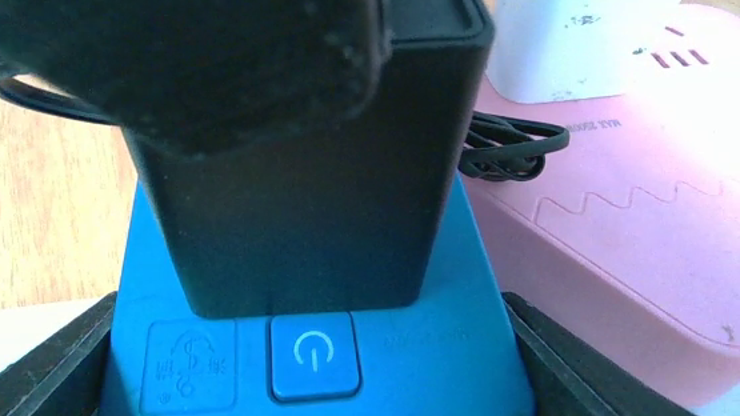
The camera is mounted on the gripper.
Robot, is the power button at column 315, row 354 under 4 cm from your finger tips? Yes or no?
Yes

